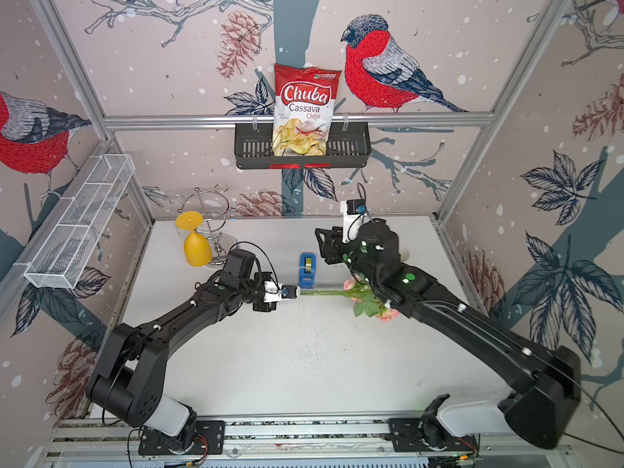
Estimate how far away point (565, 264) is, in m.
0.720
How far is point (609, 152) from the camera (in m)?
0.612
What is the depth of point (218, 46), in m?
0.823
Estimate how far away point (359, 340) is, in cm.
90.7
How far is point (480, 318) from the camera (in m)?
0.480
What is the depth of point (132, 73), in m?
0.860
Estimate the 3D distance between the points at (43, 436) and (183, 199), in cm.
69.6
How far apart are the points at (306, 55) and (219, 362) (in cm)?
89.5
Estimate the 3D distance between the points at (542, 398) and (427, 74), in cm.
84.2
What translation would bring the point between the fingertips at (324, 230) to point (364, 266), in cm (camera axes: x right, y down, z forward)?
5.6, 7.8, -15.4
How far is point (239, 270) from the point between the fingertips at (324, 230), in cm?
23.0
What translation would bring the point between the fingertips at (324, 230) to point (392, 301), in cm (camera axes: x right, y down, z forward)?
9.0, 13.4, -21.5
